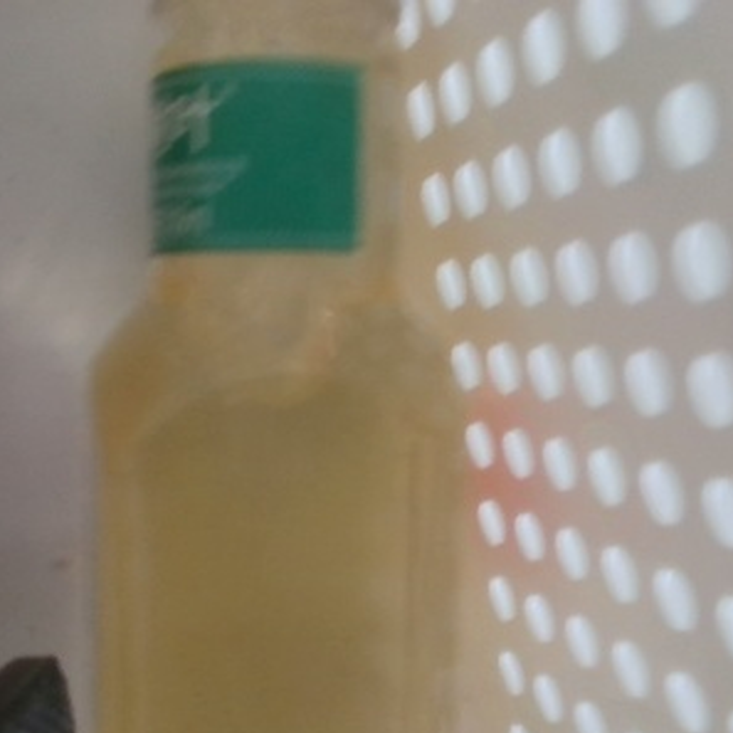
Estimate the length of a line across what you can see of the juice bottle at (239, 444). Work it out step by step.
Real size ~ 5.1 cm
Opposite edges: (97, 444), (460, 444)
Size in pixels = 460 - 97 = 363 px
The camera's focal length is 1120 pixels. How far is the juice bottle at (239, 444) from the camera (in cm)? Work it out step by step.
Distance from the camera = focal length * real size / size in pixels = 1120 * 5.1 / 363 = 15.7 cm
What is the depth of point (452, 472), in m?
0.163
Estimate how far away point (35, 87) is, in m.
0.185
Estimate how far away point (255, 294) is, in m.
0.150
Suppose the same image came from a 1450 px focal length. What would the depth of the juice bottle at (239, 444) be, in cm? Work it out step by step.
Distance from the camera = focal length * real size / size in pixels = 1450 * 5.1 / 363 = 20.4 cm
